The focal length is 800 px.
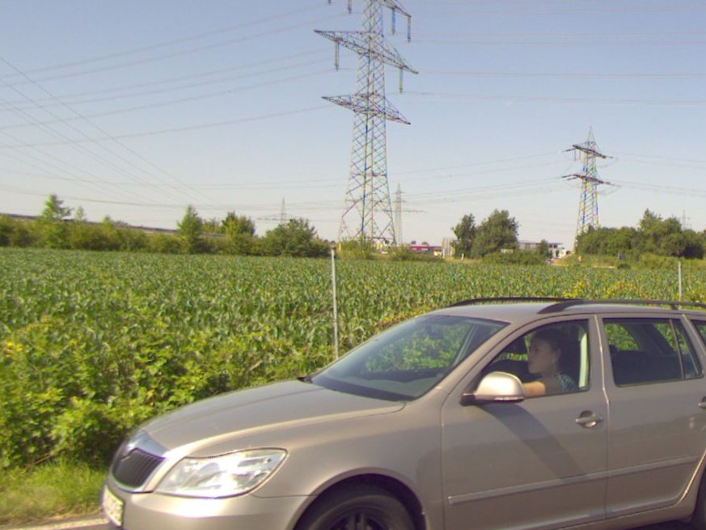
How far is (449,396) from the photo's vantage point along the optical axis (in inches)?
160

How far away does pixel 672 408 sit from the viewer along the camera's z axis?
444cm

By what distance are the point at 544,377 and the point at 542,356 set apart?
1.68 meters

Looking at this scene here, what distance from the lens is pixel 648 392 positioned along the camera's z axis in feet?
14.5

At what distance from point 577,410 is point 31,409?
4.75 meters

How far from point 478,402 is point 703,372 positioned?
5.50ft

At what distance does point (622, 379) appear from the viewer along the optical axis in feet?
13.3

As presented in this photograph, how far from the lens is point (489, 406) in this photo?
13.2 ft

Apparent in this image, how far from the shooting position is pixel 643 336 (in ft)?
16.5

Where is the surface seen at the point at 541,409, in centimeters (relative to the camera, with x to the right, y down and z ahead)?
(100, 73, 409)

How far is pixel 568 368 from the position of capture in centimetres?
429

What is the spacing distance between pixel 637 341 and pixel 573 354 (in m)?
0.96

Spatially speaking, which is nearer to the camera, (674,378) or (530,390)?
(530,390)

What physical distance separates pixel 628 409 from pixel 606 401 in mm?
150

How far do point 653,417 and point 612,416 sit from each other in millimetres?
293

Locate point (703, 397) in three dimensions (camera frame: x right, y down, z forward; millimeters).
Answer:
(2139, 779, 4574)

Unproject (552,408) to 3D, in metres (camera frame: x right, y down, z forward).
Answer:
(1.08, 0.73, 4.13)

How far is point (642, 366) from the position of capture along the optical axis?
4.85m

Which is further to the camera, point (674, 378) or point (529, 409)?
point (674, 378)

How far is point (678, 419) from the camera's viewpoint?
14.5 ft
